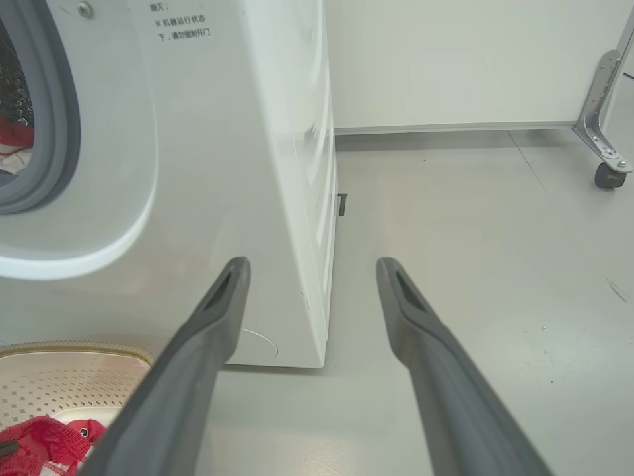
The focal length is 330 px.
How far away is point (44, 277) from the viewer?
0.301m

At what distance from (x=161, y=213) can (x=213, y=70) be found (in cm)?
11.6

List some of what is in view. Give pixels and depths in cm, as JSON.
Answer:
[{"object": "grey rubber seal", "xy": [56, 132], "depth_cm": 20.5}]

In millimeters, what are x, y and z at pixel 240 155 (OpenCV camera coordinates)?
(-47, -50, 194)

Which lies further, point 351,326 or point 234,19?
point 351,326

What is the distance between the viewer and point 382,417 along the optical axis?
0.386 meters

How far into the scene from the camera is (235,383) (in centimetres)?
42.4

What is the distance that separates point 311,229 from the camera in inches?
12.36

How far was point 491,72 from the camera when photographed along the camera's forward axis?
2.129 feet

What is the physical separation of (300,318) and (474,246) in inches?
15.18

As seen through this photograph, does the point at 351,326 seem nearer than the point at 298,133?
No

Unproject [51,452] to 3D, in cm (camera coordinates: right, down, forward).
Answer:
(-26.6, 21.6, 29.9)

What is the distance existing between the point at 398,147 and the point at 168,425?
2.746 feet

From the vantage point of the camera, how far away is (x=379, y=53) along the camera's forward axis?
641 millimetres

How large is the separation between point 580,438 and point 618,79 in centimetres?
66.8

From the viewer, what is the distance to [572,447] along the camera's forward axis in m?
0.353

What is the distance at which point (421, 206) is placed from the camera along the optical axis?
0.656 m

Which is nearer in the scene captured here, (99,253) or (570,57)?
(99,253)
